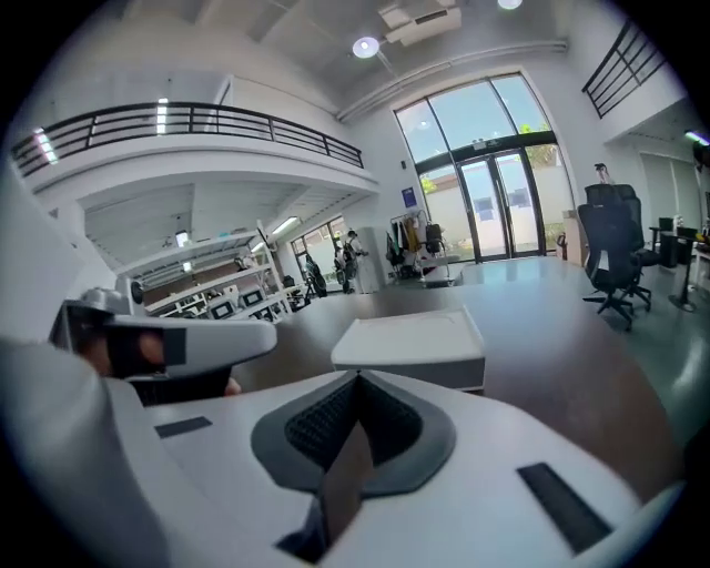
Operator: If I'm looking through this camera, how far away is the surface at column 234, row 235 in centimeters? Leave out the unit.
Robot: 160
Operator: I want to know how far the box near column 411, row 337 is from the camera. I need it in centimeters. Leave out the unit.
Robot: 28
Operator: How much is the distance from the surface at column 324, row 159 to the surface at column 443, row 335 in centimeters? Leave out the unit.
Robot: 338
